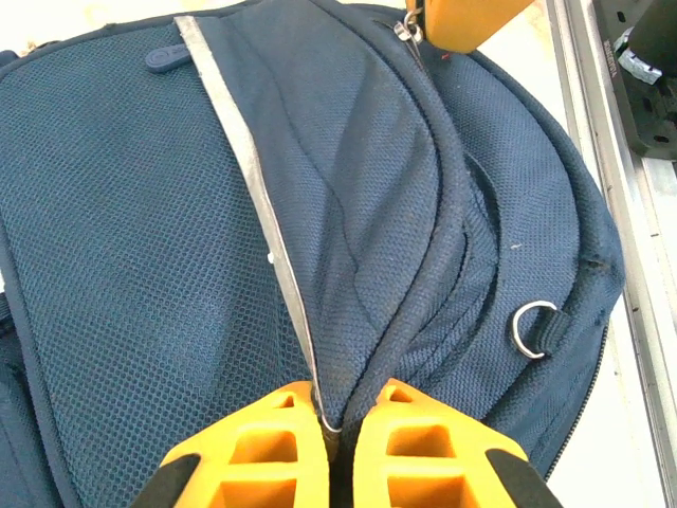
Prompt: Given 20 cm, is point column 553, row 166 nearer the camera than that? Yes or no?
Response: yes

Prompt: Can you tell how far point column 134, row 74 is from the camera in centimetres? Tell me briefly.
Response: The depth is 16.4 cm.

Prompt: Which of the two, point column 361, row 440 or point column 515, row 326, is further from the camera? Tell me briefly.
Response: I'd go with point column 515, row 326.

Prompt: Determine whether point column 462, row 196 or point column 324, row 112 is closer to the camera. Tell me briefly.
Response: Going with point column 462, row 196.

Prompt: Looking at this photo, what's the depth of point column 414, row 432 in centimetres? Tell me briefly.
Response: It's roughly 7.2 cm from the lens.

